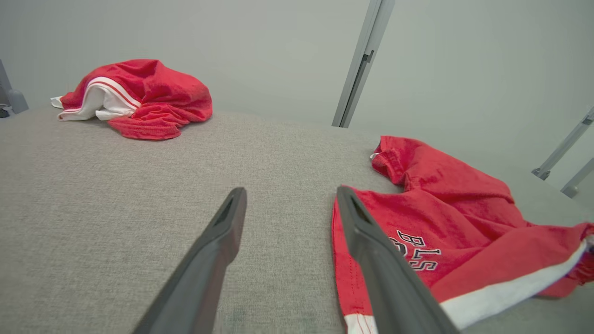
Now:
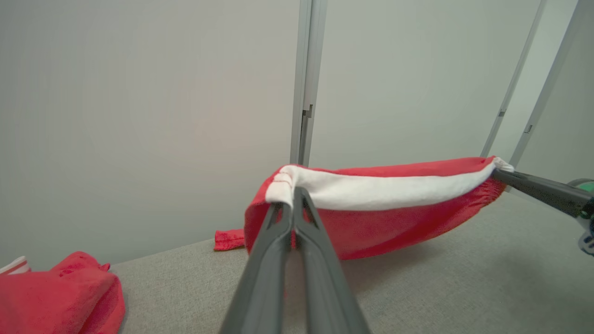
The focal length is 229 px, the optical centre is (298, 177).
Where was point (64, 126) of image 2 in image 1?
[200, 17]
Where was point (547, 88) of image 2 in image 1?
out of view
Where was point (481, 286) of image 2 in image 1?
hidden
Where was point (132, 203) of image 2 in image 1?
[226, 88]
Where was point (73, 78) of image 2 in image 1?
out of view
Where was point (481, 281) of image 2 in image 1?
hidden
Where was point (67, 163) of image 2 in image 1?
[195, 45]
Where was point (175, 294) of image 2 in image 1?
[248, 117]
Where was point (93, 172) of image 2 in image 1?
[209, 56]
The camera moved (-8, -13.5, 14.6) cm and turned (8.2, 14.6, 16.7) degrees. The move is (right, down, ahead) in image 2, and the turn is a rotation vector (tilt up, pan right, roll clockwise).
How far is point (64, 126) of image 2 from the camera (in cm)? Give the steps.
Same point in image 1: (200, 17)
Lens distortion: too large to triangulate
Depth by eye ≈ 38.1 cm
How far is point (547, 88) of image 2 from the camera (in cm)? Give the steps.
Same point in image 1: out of view, so can't triangulate
Depth by eye ≈ 84.1 cm
